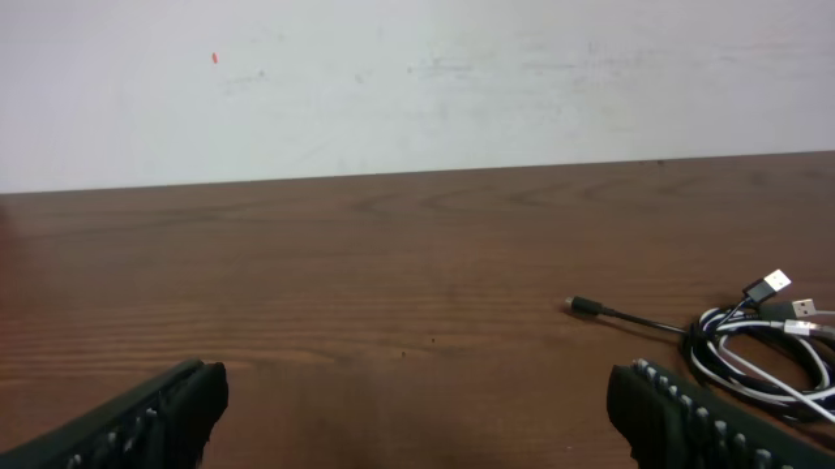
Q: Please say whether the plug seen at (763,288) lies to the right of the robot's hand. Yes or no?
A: Yes.
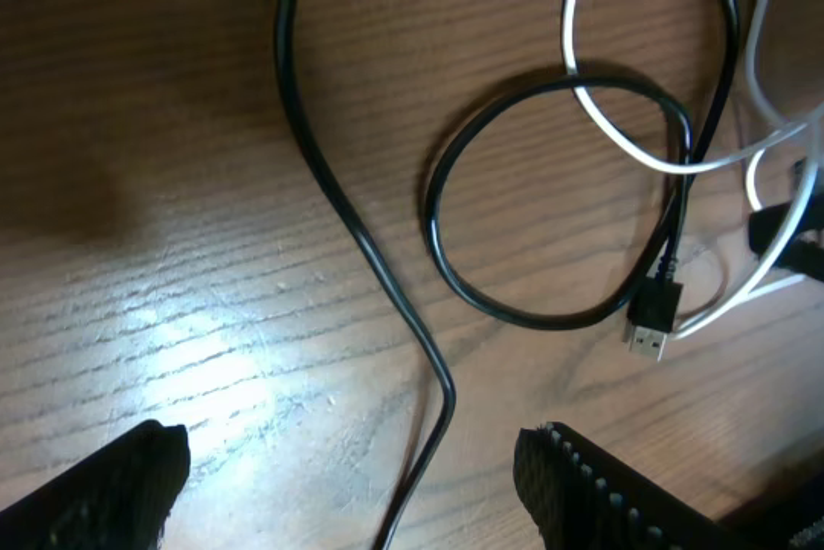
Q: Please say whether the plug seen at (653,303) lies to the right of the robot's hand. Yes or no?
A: Yes.
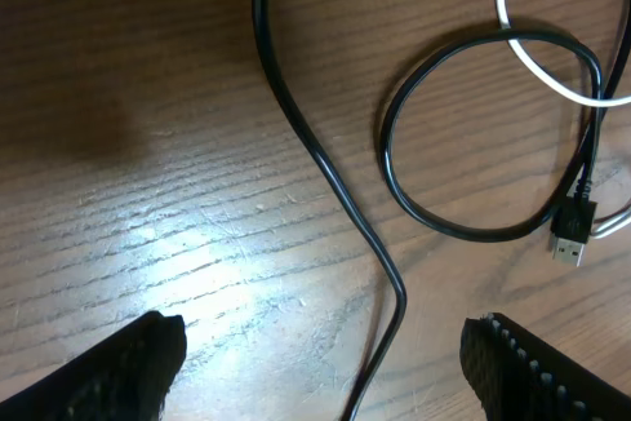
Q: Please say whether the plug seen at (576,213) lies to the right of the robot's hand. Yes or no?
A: Yes.
